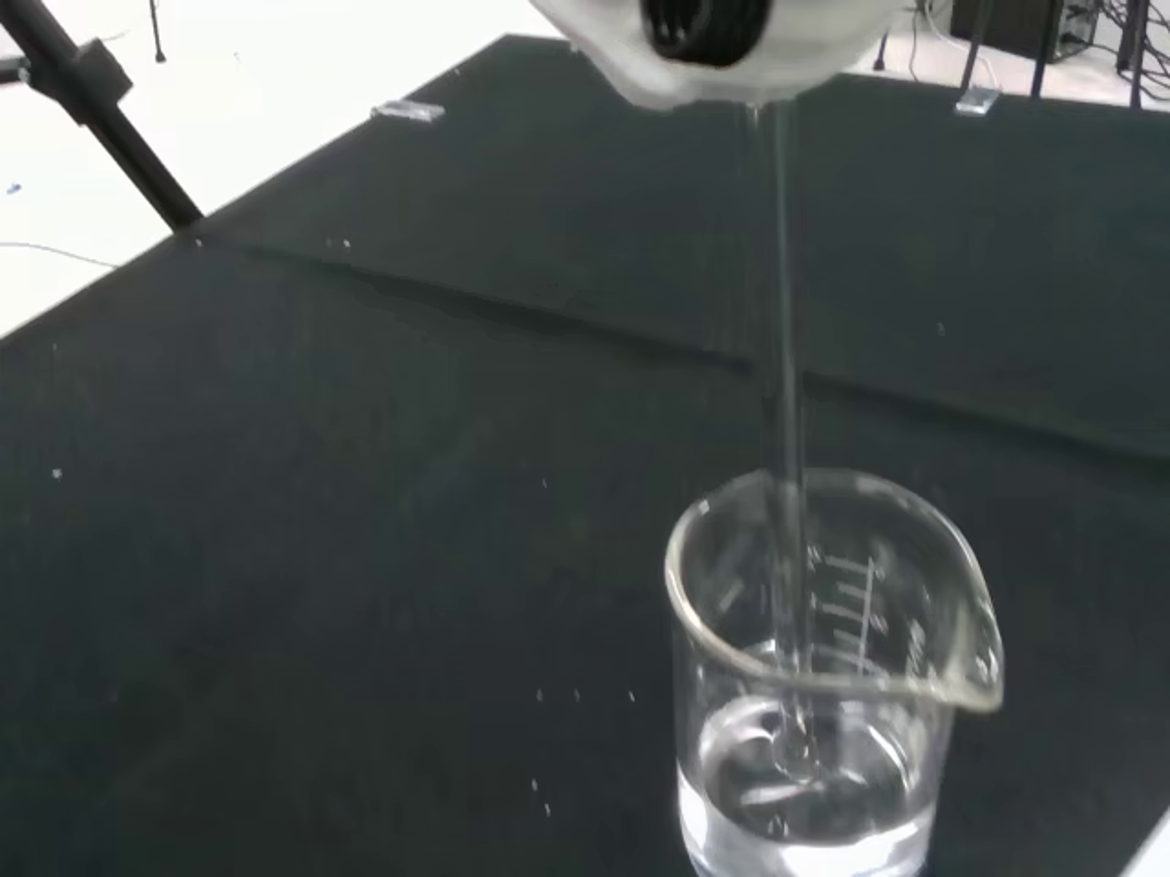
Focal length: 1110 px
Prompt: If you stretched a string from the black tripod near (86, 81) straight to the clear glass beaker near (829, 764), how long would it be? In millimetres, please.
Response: 512 mm

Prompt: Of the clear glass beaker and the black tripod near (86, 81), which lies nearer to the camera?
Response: the clear glass beaker

